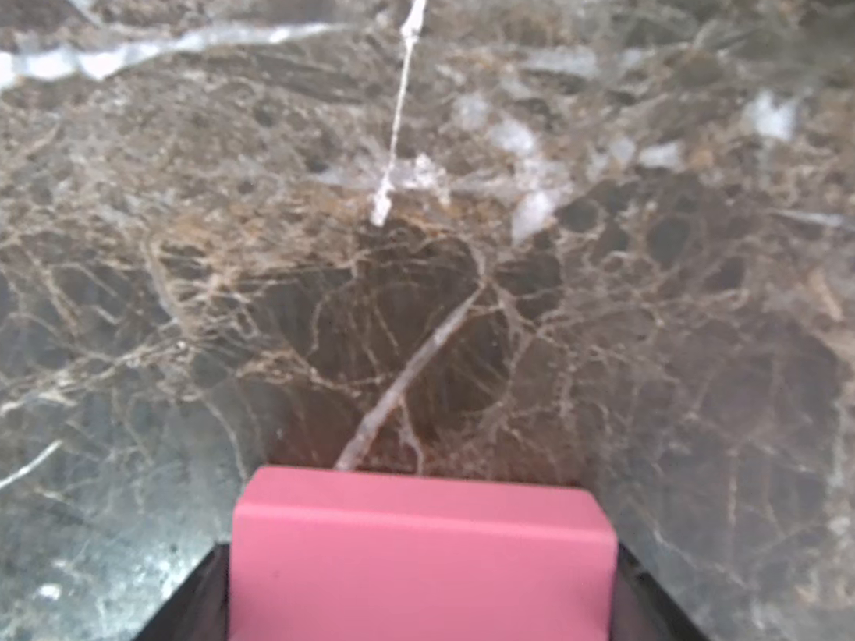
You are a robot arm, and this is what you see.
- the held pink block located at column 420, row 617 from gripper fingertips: 1.4 cm
